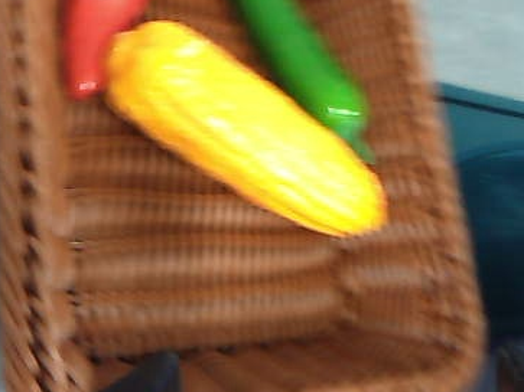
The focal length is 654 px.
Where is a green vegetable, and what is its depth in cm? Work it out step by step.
Position in the image: (286, 20)
Opposite edges: (250, 34), (299, 6)
Span in pixels = √((299 - 250)² + (34 - 6)²) = 56 px
Physical span ≈ 3.0 cm
Depth = focal length · physical span / span in pixels = 654 · 3.0 / 56 = 35.0 cm
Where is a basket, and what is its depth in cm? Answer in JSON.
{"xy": [41, 222], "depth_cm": 20.4}
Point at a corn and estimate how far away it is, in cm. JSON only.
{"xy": [245, 129], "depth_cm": 26.4}
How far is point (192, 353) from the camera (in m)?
0.271
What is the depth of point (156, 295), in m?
0.271
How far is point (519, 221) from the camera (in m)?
0.440
